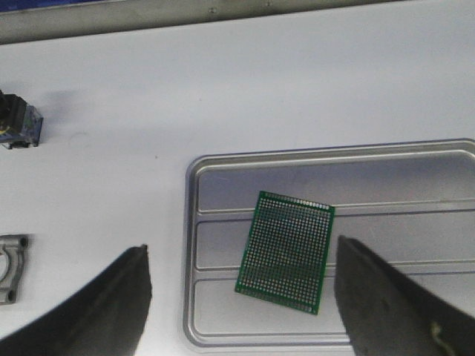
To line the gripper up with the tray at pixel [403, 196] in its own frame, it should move 0.125m right and 0.045m down.
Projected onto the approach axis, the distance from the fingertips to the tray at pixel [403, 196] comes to 0.151m.
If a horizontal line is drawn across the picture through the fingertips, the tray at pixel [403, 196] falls above it.
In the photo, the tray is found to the right of the gripper.
